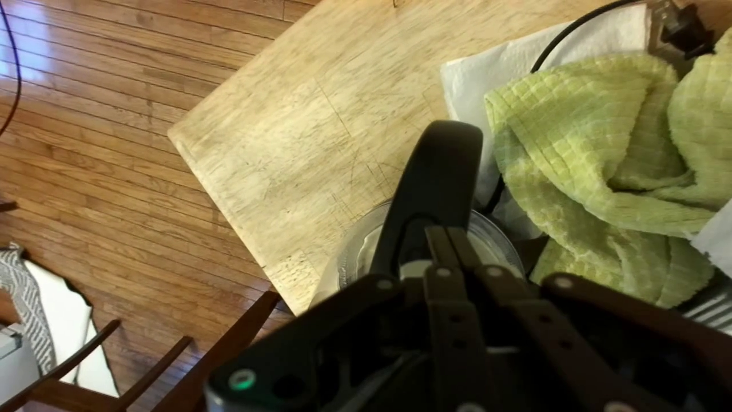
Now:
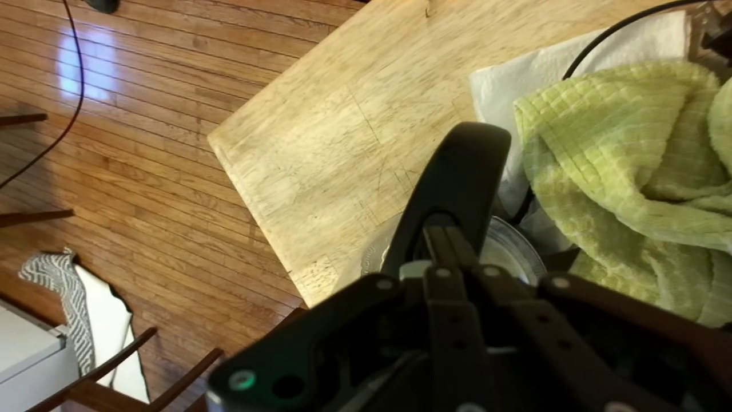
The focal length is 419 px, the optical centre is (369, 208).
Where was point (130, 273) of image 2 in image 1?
[86, 266]
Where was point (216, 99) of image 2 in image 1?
[168, 80]
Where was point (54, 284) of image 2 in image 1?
[2, 282]
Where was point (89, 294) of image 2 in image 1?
[43, 290]
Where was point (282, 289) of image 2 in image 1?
[250, 273]
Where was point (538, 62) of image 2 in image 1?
[507, 55]
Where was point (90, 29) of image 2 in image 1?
[18, 4]
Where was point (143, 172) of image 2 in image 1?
[92, 159]
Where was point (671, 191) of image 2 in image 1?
[634, 182]
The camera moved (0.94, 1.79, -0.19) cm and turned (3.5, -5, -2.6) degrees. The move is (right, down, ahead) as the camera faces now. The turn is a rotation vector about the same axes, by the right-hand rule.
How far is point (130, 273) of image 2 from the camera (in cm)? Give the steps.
Same point in image 1: (86, 266)
Lens distortion: small
With the camera's turn undone = (86, 266) rotated by (-3.5, 5, 2.6) degrees = (131, 277)
Disparity in y = 277 - 273 = 4 px, too small to triangulate
Depth: about 196.3 cm
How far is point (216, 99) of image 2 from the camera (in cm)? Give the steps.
Same point in image 1: (168, 80)
Lens distortion: small
With the camera's turn undone = (168, 80) rotated by (-3.5, 5, 2.6) degrees = (219, 104)
Disparity in y = 104 - 99 = 5 px, too small to triangulate
Depth: about 152.9 cm
